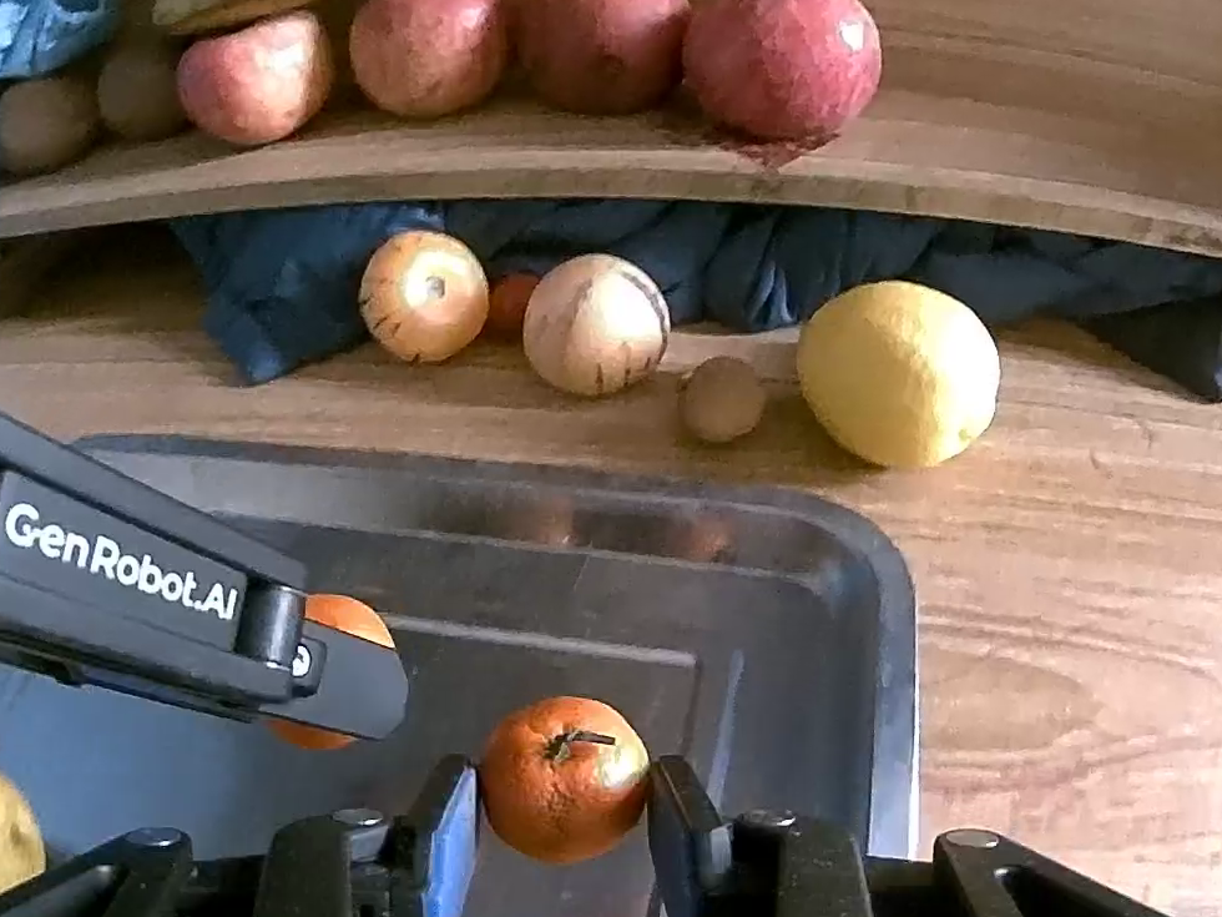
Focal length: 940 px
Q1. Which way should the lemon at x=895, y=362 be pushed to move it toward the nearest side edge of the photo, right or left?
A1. Right.

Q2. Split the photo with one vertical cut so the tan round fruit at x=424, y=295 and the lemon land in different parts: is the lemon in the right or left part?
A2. Right.

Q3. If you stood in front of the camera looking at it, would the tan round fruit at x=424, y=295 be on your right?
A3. Yes.

